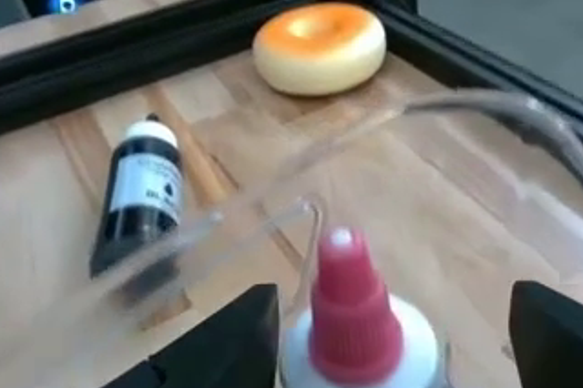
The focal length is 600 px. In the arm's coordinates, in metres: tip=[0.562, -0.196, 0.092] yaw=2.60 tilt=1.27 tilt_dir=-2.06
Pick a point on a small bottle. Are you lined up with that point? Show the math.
Small bottle: pixel (359, 383)
Going straight down, the gripper lands at: (409, 319)
Error right in the picture ≈ -0.008 m
Error up in the picture ≈ -0.016 m
Picture right, in the arm's axes = (cos(yaw), sin(yaw)) = (cos(2.60), sin(2.60)) = (-0.857, 0.516)
Picture up, in the arm's axes = (-sin(yaw), cos(yaw)) = (-0.516, -0.857)
Move = error right · picture right + error up · picture up = -0.008 · (-0.857, 0.516) + (-0.016) · (-0.516, -0.857) = (0.015, 0.010) m
New position = tip + move = (0.562, -0.196) + (0.015, 0.010) = (0.577, -0.186) m
Distance to move = √(0.015² + 0.010²) = 0.018 m
Lined up (within 0.02 m)? 0.018 < 0.02, so yes
